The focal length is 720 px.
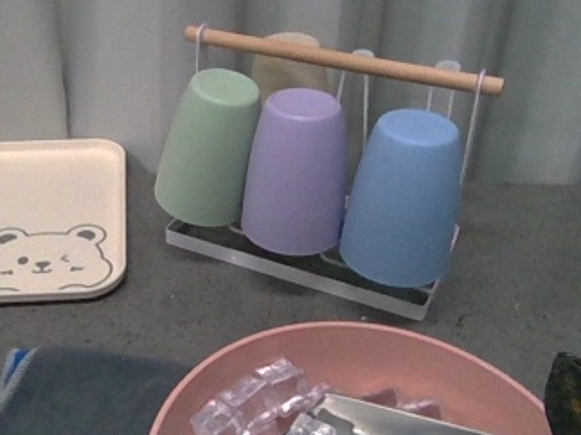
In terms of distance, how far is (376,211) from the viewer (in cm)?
49.6

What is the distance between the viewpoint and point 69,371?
0.464 metres

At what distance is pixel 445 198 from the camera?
48.9 cm

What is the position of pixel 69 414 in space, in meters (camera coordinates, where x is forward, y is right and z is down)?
(0.436, -0.139, 0.124)

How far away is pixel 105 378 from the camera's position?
46.2 cm

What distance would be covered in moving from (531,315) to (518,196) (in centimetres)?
20.2

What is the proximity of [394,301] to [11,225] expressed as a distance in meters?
0.345

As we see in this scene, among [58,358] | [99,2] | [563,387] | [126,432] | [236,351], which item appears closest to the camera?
[563,387]

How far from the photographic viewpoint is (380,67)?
1.813 ft

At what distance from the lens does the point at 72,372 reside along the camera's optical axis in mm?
463

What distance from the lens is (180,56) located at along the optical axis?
2.212ft

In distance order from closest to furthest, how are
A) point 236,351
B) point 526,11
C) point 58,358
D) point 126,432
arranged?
point 236,351, point 126,432, point 58,358, point 526,11

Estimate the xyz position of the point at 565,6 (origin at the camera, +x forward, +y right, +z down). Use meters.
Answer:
(0.721, 0.257, -0.201)

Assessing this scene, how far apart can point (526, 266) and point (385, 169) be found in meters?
0.230

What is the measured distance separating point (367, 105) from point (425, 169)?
129 millimetres

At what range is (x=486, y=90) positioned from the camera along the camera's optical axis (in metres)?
0.521

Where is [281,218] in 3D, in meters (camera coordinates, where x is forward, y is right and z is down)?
(0.521, -0.008, 0.001)

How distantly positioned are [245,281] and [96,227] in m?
0.152

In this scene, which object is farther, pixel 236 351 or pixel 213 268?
pixel 213 268

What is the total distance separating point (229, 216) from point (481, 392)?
247 millimetres

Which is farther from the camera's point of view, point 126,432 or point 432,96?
point 432,96

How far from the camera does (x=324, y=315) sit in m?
0.570

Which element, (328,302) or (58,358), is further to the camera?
(328,302)
